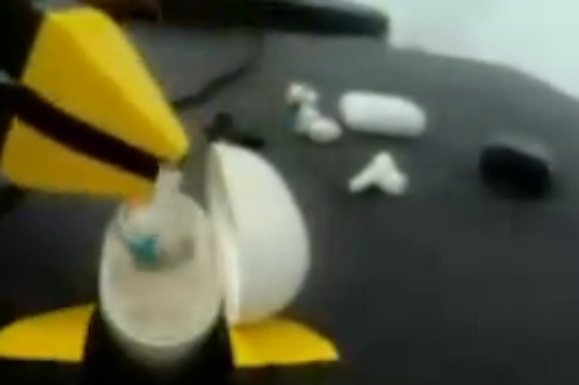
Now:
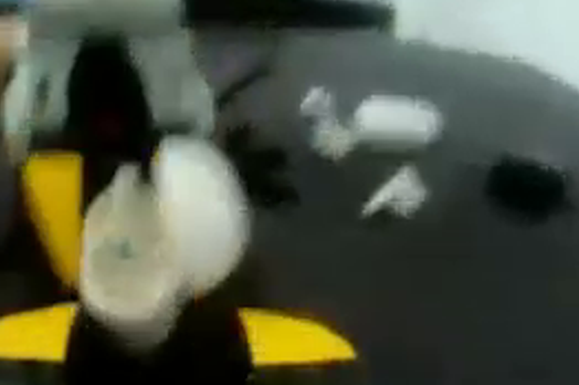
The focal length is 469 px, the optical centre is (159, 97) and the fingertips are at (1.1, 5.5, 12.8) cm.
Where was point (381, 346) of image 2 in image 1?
[365, 345]
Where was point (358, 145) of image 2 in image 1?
[343, 130]
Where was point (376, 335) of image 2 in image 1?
[360, 333]
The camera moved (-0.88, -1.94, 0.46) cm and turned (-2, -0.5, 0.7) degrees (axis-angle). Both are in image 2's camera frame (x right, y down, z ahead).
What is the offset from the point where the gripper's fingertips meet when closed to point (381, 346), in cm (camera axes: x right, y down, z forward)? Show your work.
In image 1: (365, 345)
Lens distortion: too large to triangulate
Estimated depth ~ 13.4 cm
Right of the camera ~ 7.8 cm
Down from the camera ~ 8.7 cm
From the fingertips = (right, down, depth) - fingertips = (7.8, 8.7, 13.4) - (1.1, 5.5, 12.8) = (6.7, 3.2, 0.6) cm
Would closing now pinch that exact spot? no
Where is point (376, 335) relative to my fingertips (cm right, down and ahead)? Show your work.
In image 1: (360, 333)
Lens distortion: too large to triangulate
Estimated depth ~ 13.9 cm
Right of the camera ~ 7.8 cm
Down from the camera ~ 8.5 cm
From the fingertips = (right, down, depth) - fingertips = (7.8, 8.5, 13.9) - (1.1, 5.5, 12.8) = (6.7, 3.0, 1.1) cm
Would closing now pinch that exact spot? no
